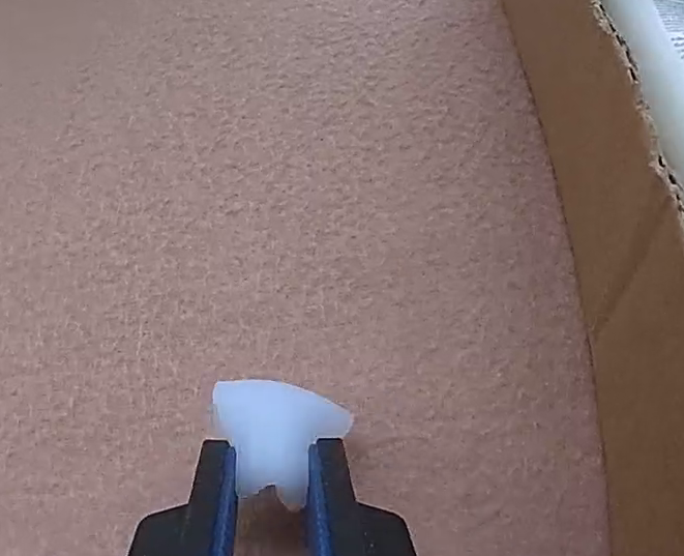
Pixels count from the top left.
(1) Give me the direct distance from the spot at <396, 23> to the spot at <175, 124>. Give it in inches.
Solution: Around 3 inches.
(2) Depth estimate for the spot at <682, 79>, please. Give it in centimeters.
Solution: About 12 centimeters.
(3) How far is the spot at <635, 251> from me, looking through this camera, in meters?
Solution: Roughly 0.11 meters from the viewpoint.
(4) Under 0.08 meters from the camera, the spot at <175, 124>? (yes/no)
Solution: no
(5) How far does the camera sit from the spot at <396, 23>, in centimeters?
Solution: Looks like 18 centimeters.
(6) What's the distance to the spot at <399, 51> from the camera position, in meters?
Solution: It's roughly 0.18 meters from the lens.
